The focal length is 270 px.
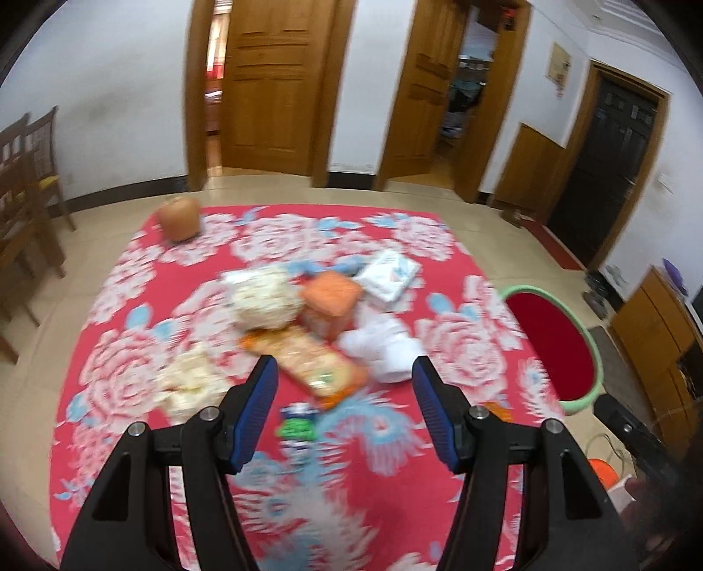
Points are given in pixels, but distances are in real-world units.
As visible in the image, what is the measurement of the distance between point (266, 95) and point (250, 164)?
1.894 feet

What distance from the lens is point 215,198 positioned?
1522 millimetres

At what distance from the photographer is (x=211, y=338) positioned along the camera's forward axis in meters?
0.23

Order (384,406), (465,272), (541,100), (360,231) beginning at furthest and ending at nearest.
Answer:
(541,100), (360,231), (465,272), (384,406)

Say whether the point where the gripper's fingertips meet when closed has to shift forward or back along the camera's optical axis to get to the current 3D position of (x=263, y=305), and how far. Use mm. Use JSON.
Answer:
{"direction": "forward", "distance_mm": 76}

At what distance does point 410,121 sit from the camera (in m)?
1.86

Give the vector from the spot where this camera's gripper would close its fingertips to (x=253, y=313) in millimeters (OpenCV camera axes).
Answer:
(-76, -16, 77)

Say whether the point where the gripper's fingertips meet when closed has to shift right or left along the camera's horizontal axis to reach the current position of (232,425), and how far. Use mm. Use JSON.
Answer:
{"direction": "left", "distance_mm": 34}

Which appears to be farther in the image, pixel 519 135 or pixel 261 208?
pixel 519 135

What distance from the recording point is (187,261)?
30.7 cm

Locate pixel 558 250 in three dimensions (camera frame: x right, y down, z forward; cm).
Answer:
(195.4, -37.5, 192.7)

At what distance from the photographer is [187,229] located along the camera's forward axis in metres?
0.32

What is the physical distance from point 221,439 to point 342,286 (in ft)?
0.65

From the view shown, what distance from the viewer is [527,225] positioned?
6.976 feet

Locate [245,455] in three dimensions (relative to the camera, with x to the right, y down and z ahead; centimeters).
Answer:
(-3.0, 4.8, 6.4)

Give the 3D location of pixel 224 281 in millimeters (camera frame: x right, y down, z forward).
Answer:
(-126, -9, 255)

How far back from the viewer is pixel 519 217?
6.700ft

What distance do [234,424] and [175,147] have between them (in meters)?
1.92

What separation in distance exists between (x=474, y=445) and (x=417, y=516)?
0.505ft

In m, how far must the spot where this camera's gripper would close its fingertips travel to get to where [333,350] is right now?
0.10

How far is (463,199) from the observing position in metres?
2.18

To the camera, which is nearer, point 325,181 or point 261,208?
point 261,208

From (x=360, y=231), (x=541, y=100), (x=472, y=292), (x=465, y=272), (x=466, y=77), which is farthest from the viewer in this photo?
(x=466, y=77)

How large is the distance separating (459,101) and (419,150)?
1917 millimetres

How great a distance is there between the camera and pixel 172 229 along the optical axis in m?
0.30

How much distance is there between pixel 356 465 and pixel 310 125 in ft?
6.45

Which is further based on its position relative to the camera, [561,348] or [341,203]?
[341,203]
